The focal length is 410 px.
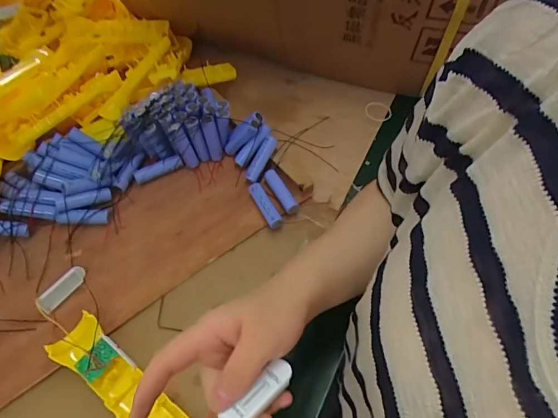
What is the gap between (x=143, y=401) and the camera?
0.835 feet

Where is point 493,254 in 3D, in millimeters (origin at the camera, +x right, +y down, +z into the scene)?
(114, 24, 216)

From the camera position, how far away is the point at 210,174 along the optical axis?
0.55 meters

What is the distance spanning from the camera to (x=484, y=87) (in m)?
0.24

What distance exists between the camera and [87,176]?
527mm

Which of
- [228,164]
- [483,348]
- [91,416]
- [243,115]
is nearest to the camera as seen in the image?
[483,348]

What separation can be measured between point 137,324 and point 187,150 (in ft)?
0.75

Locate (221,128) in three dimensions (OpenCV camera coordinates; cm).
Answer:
(-7.6, -10.5, 53.4)

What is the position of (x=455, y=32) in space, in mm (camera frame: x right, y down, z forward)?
(222, -222, 512)

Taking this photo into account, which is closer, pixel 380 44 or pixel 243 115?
pixel 380 44

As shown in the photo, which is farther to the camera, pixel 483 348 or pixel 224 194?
pixel 224 194

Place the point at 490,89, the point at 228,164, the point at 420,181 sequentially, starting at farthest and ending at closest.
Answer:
1. the point at 228,164
2. the point at 420,181
3. the point at 490,89

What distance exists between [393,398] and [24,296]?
1.354ft

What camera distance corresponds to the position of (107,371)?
1.311 ft

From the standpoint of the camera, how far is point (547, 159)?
20.5 centimetres

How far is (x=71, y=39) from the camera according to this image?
62.1 centimetres

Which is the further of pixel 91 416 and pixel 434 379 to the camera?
pixel 91 416

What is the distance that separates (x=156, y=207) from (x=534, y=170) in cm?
43.5

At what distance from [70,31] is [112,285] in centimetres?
41.7

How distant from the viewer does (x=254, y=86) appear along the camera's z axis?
2.195 ft

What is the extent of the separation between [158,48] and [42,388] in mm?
482

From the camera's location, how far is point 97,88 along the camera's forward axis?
1.829 feet

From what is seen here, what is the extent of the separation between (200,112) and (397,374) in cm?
39.4
